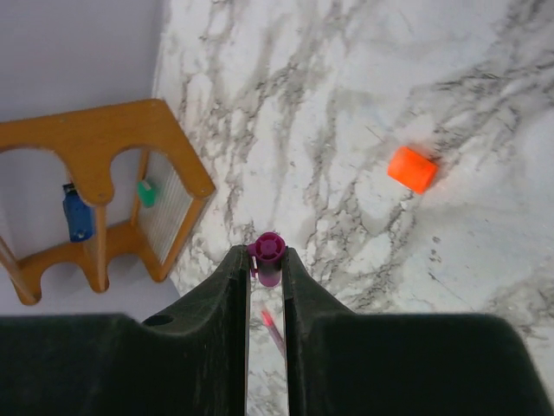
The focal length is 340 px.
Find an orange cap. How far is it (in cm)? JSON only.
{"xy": [410, 168], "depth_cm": 24.9}
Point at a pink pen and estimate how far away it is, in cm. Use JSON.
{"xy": [266, 318], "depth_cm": 53.7}
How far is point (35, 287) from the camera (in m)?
0.747
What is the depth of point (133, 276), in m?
0.912
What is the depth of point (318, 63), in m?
0.297
